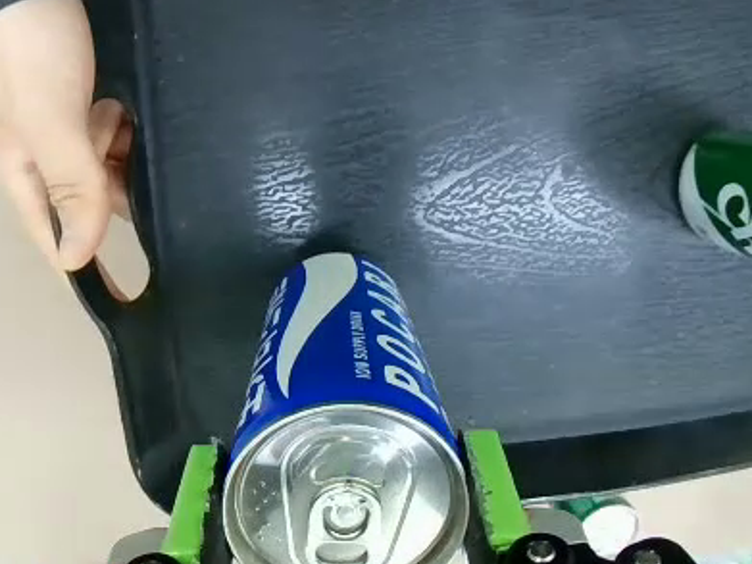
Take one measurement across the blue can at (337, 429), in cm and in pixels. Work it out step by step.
Physical size ≈ 4.3 cm
Edge pixels: (237, 429), (452, 429)
Size in the image = 452 - 237 = 215 px
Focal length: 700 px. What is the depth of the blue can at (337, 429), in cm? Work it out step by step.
Distance from the camera = focal length · physical size / size in the image = 700 · 4.3 / 215 = 14.0 cm
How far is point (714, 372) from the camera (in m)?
0.294
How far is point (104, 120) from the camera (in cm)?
26.3
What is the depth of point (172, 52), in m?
0.271
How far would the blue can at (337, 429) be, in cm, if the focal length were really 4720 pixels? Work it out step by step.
Distance from the camera = focal length · physical size / size in the image = 4720 · 4.3 / 215 = 94.4 cm
